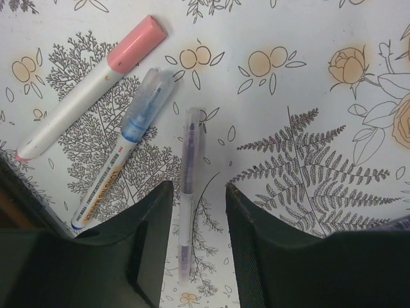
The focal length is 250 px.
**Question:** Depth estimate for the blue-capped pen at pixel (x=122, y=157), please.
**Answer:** The estimated depth of the blue-capped pen at pixel (x=122, y=157) from the camera is 5.9 inches.

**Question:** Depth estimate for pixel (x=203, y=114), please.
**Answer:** The estimated depth of pixel (x=203, y=114) from the camera is 5.7 inches.

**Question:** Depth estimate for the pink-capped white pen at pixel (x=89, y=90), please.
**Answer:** The estimated depth of the pink-capped white pen at pixel (x=89, y=90) from the camera is 5.3 inches.

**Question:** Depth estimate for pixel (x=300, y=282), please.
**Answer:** The estimated depth of pixel (x=300, y=282) from the camera is 1.7 inches.

